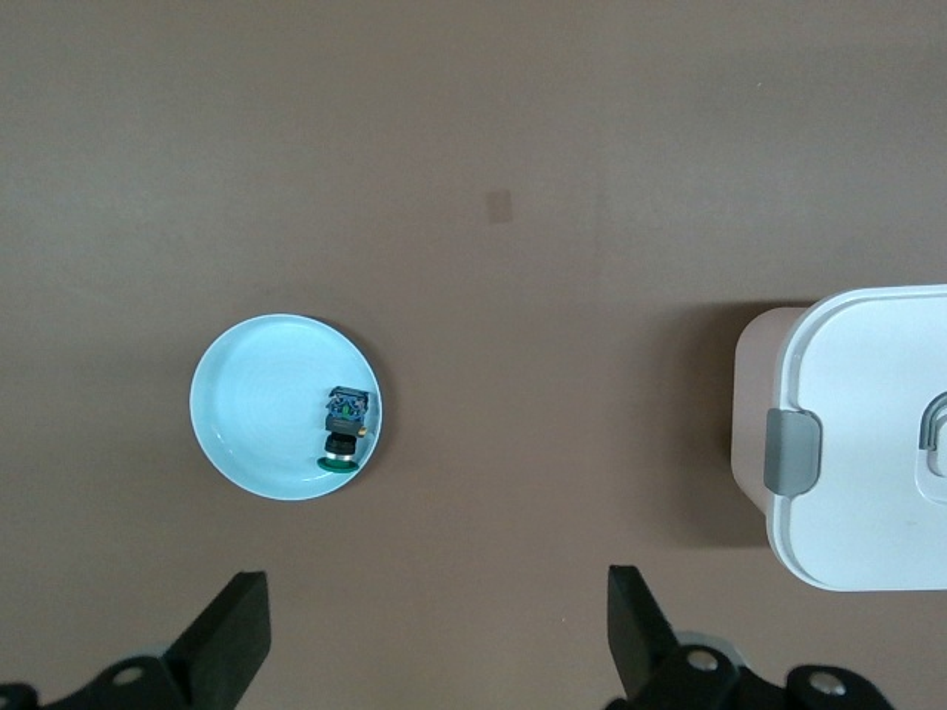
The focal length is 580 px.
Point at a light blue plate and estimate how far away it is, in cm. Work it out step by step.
Position in the image: (268, 376)
Edge pixels: (191, 407), (381, 407)
Span in pixels = 381 - 191 = 190 px
Actual span ~ 18.3 cm
Distance = focal length * actual span / span in pixels = 580 * 18.3 / 190 = 55.9 cm
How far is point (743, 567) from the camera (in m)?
0.601
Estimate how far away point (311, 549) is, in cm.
59.5
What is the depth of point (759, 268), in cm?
55.1
